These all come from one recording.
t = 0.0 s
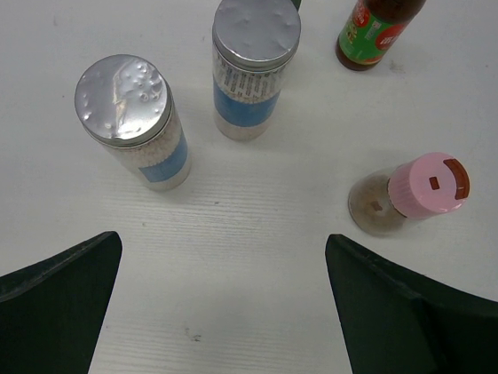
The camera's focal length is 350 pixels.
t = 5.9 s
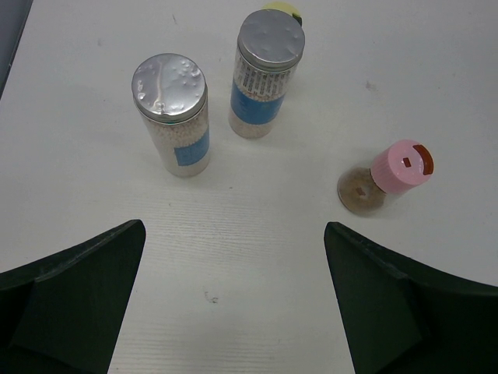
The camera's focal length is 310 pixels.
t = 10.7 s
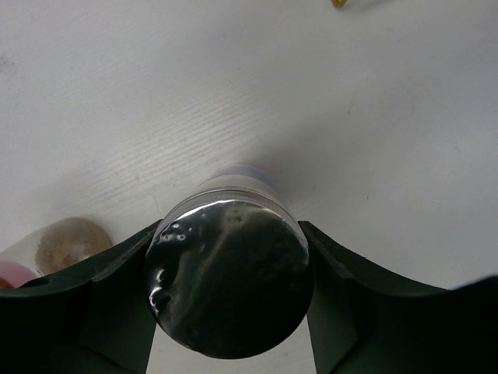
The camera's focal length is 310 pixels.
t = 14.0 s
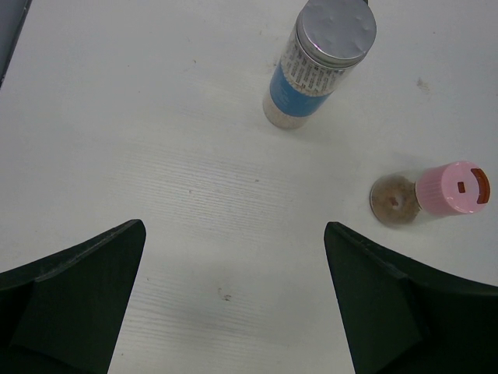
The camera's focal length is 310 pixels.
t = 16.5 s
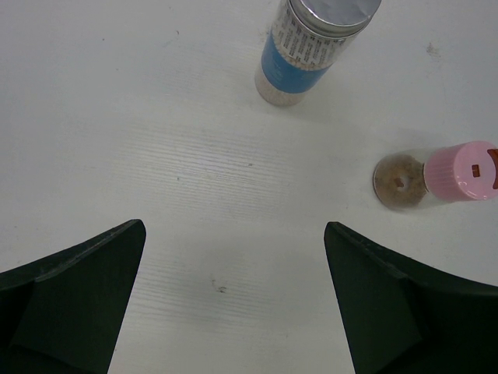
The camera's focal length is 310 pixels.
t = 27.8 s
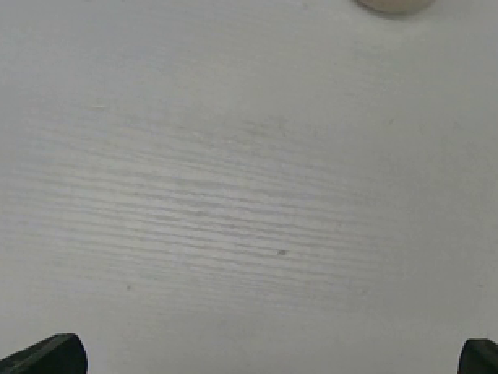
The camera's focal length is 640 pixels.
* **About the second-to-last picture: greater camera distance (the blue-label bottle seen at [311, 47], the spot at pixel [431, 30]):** spot at pixel [431, 30]
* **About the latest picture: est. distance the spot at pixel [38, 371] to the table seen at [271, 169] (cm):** 20.4
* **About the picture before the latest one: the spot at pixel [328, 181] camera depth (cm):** 32.4
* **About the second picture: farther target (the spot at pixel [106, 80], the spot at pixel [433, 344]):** spot at pixel [106, 80]
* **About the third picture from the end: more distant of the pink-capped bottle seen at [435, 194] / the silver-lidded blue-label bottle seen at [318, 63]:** pink-capped bottle
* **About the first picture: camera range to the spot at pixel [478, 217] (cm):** 36.5
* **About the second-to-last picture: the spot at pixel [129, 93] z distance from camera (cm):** 30.7
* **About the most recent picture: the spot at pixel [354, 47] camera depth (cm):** 32.7
